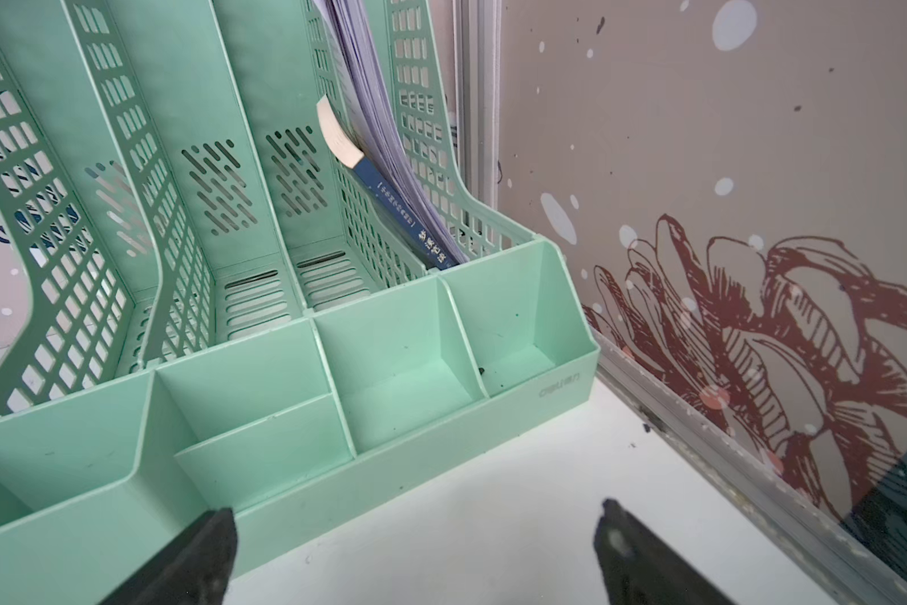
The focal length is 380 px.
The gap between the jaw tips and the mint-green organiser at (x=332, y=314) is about 14.2 centimetres.
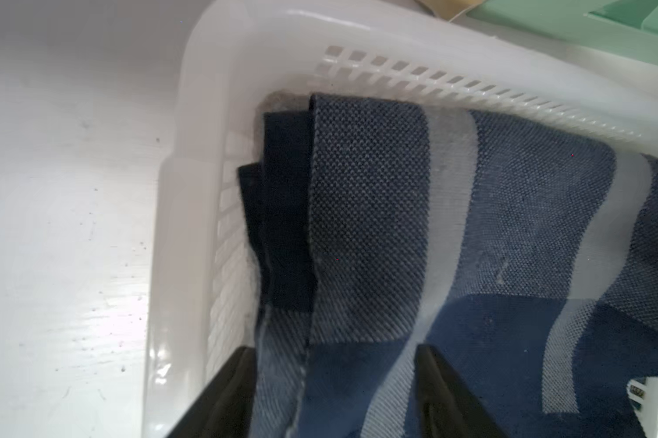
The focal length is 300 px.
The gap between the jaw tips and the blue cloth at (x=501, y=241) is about 11.2 centimetres.
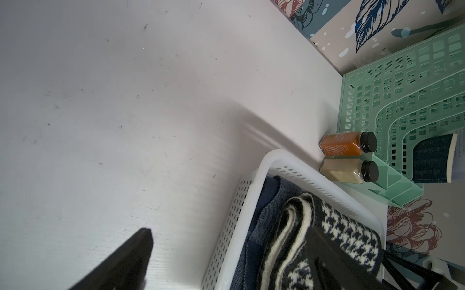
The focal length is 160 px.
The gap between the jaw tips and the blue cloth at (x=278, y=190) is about 19.7 centimetres.
